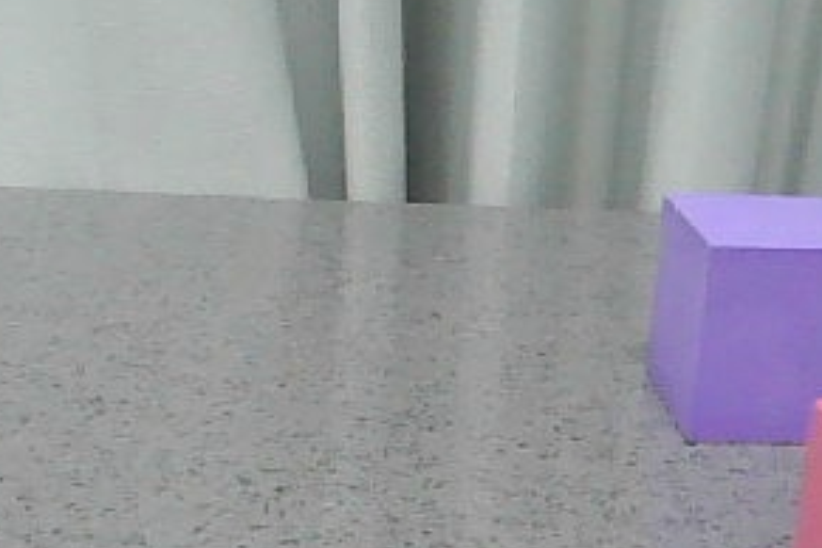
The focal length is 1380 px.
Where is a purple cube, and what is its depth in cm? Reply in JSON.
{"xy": [786, 295], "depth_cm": 38.7}
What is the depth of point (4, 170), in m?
0.633
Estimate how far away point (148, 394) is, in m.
0.416
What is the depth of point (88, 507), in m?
0.346
